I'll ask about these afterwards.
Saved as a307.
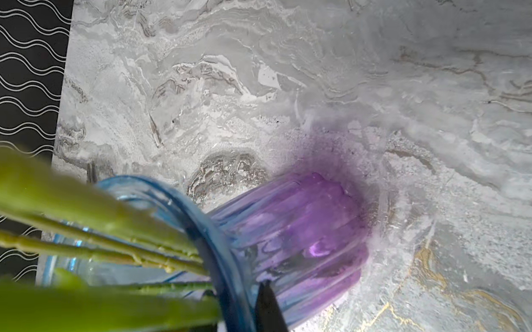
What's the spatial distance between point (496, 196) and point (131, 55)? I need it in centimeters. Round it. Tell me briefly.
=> approx 47 cm
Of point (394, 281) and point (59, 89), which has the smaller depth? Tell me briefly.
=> The closer one is point (394, 281).
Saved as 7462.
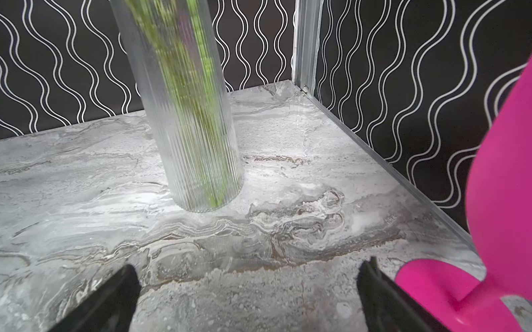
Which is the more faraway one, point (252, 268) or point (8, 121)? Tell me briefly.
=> It's point (8, 121).
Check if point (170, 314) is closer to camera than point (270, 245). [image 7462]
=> Yep.
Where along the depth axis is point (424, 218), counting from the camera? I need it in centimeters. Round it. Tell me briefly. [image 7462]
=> Depth: 23 cm.
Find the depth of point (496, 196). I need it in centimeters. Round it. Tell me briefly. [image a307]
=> About 23 cm.
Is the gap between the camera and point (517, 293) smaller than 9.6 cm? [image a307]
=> Nope.
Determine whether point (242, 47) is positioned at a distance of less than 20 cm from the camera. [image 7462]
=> Nope.
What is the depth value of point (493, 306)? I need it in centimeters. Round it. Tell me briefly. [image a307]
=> Close to 23 cm.
